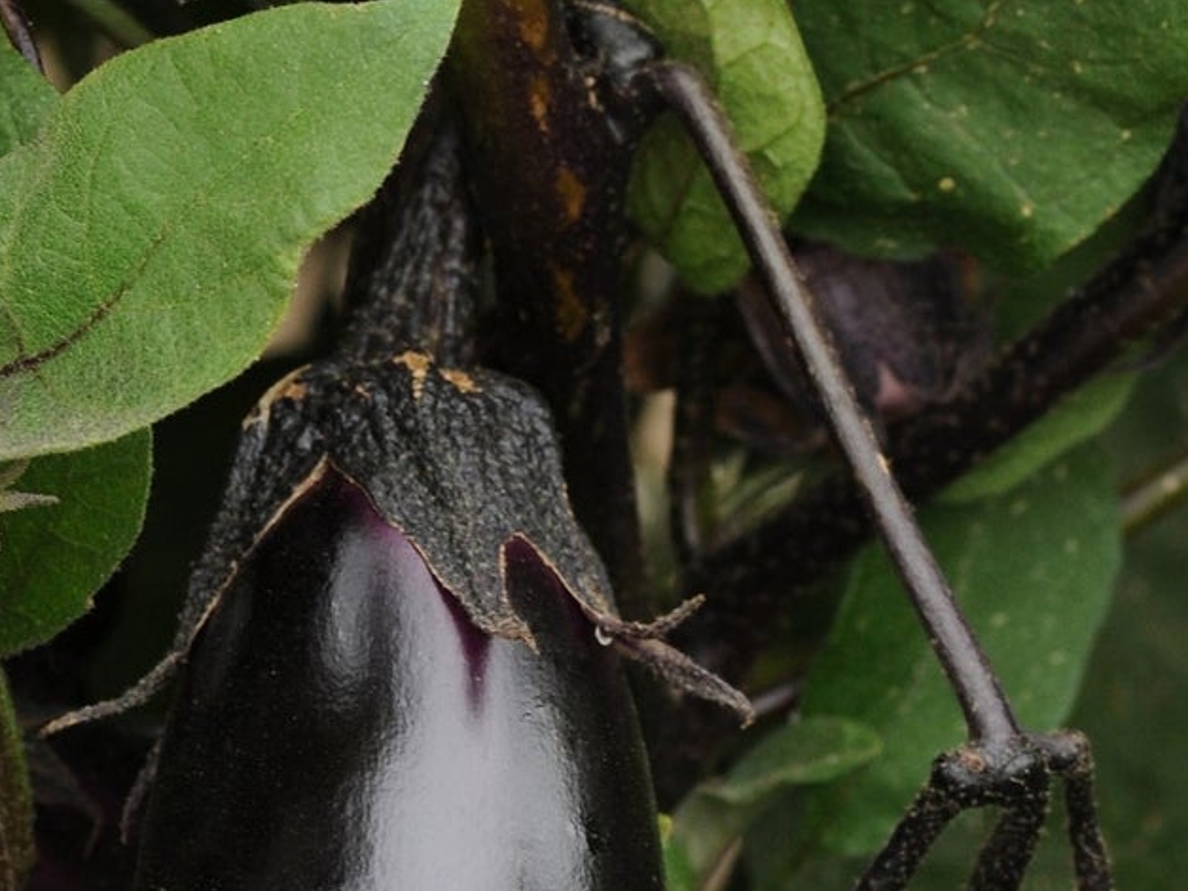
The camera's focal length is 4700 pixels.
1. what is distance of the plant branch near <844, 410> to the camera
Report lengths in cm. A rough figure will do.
~47cm.
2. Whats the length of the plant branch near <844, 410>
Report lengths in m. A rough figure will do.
~0.07m.
